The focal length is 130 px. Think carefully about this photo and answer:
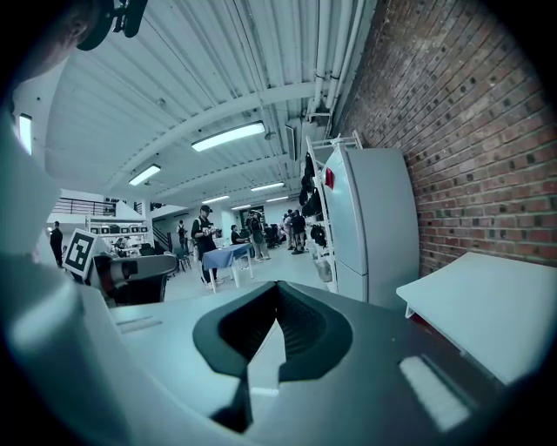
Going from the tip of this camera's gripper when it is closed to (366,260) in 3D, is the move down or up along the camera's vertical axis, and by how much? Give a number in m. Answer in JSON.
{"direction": "down", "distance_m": 0.217}

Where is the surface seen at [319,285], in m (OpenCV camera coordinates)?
(0.642, 1.063, 1.889)

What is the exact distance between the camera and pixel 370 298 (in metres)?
0.695

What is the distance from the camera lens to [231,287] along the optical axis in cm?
230.7

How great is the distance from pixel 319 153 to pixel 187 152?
2.630 metres

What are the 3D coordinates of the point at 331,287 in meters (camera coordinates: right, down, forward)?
(0.664, 0.884, 1.501)

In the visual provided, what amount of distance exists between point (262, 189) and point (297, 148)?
2028 millimetres

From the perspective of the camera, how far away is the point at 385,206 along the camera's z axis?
2.348 ft

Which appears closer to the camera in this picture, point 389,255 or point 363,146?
point 389,255

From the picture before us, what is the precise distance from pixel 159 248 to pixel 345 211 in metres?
4.961

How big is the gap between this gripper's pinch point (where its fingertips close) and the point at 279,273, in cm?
289.1

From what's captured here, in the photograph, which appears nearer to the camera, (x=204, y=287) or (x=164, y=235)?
(x=204, y=287)

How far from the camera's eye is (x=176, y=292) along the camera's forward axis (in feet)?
6.922

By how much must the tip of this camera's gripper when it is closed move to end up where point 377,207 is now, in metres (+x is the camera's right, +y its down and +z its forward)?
(0.628, -0.115, 0.613)

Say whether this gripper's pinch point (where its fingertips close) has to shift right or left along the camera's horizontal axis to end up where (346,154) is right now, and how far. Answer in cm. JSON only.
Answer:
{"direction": "right", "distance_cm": 44.4}

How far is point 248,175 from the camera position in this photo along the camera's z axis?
3.851 metres

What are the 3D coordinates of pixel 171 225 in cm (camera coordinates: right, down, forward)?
(-381.2, 26.9, 393.5)

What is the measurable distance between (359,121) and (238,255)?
269.8 centimetres

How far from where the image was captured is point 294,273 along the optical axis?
2.566 metres

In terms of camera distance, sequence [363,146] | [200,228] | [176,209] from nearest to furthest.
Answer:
[363,146]
[200,228]
[176,209]

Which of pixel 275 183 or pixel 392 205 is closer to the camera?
pixel 392 205

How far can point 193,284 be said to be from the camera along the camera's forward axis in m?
2.536

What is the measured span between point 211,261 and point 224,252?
0.298m

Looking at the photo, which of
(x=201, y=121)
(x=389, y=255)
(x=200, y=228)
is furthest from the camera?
(x=200, y=228)

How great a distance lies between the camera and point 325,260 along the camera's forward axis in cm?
181.6

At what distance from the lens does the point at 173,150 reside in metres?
2.063

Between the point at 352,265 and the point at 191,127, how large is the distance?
2.573 meters
